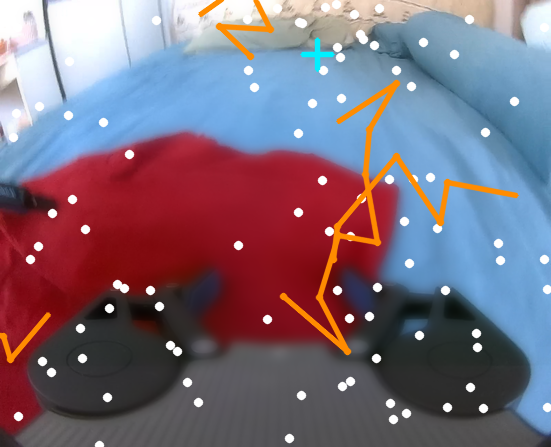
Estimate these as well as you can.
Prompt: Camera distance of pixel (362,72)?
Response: ~513 mm

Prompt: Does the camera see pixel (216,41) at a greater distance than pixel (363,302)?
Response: yes

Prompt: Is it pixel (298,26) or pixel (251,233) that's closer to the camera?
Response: pixel (251,233)

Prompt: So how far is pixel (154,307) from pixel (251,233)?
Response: ~76 mm

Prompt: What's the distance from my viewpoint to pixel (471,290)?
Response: ~109 mm

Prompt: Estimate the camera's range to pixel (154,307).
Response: ~84 mm

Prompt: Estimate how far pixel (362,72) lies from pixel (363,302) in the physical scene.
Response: ~593 mm

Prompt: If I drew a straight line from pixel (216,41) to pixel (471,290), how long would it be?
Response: ~1057 mm

